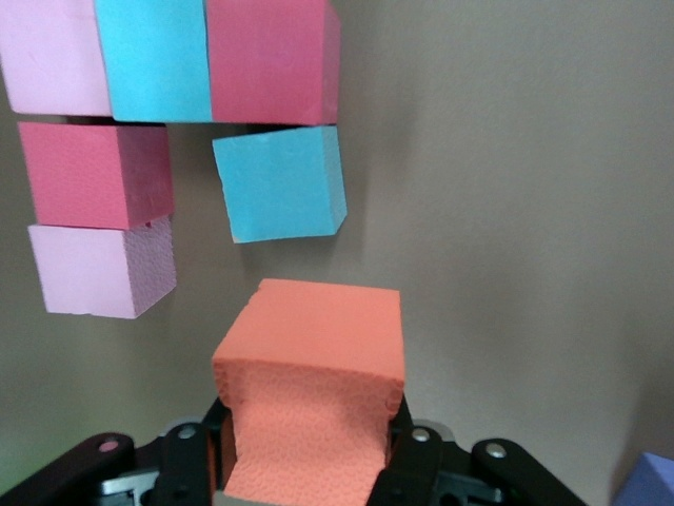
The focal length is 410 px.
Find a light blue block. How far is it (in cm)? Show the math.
Location: (281, 176)
Opposite edges: (274, 132), (287, 238)
Size in the image = sqrt((287 - 274)^2 + (238 - 132)^2) = 107 px
Real size ≈ 5.7 cm
Depth = focal length * real size / size in the image = 410 * 5.7 / 107 = 21.8 cm
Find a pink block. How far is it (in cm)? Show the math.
Location: (97, 176)
Opposite edges: (94, 227), (97, 126)
Size in the image = sqrt((97 - 94)^2 + (227 - 126)^2) = 101 px
Real size ≈ 5.9 cm
Depth = focal length * real size / size in the image = 410 * 5.9 / 101 = 24.0 cm
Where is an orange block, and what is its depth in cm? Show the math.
Location: (310, 361)
Opposite edges: (217, 387), (399, 401)
Size in the image = sqrt((399 - 217)^2 + (401 - 387)^2) = 183 px
Real size ≈ 5.9 cm
Depth = focal length * real size / size in the image = 410 * 5.9 / 183 = 13.2 cm
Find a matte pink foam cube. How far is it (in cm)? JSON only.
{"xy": [101, 273], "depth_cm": 25.4}
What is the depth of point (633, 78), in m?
0.234
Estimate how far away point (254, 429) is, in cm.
13.7
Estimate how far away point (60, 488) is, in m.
0.091
